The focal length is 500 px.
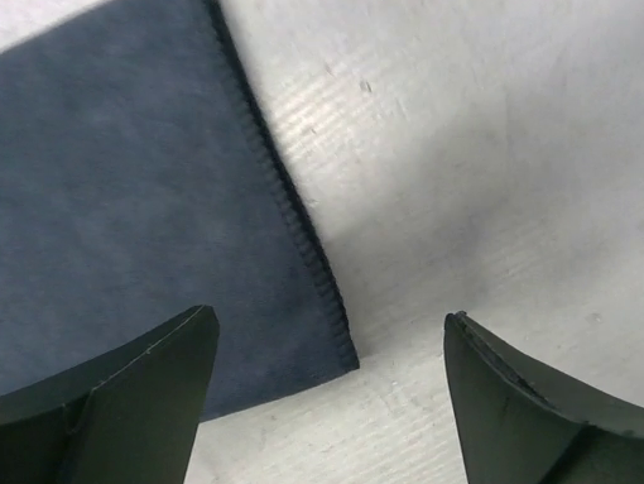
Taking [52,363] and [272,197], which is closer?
[272,197]

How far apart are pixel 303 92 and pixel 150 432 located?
0.140 m

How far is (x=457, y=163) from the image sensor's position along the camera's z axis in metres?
0.195

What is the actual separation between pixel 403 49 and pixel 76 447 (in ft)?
0.553

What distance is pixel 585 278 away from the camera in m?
0.195

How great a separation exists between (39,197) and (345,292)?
0.143 metres

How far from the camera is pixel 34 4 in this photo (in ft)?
0.688

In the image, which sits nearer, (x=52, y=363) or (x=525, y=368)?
(x=525, y=368)

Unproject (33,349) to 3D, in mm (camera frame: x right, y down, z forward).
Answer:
(-133, 50, 232)

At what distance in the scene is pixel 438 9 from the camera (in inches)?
7.26

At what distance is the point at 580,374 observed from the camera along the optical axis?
0.204m

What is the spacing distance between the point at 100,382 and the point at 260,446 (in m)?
0.166

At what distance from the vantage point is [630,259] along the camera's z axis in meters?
0.191

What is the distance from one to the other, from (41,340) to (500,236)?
0.209 meters

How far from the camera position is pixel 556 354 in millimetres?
204

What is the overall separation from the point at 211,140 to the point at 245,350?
89 millimetres

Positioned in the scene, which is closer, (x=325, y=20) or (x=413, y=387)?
(x=325, y=20)

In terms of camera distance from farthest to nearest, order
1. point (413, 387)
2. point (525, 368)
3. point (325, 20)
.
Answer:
point (413, 387), point (325, 20), point (525, 368)

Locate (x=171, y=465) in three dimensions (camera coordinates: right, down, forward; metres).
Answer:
(-0.035, 0.052, 0.115)

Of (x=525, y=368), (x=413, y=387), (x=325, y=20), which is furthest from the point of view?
(x=413, y=387)

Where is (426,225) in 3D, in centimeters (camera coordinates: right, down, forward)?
(4.3, -0.7, 20.2)

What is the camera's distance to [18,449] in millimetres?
63

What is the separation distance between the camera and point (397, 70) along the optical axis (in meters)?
0.191
